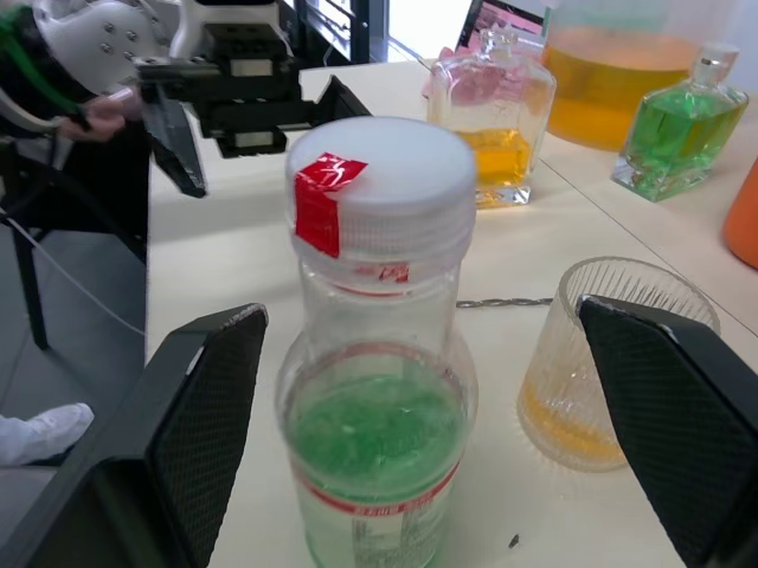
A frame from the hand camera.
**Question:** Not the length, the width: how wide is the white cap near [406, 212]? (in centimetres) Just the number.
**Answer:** 4

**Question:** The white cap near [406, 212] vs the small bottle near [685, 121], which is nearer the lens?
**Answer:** white cap

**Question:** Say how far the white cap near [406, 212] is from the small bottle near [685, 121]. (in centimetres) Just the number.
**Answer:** 43

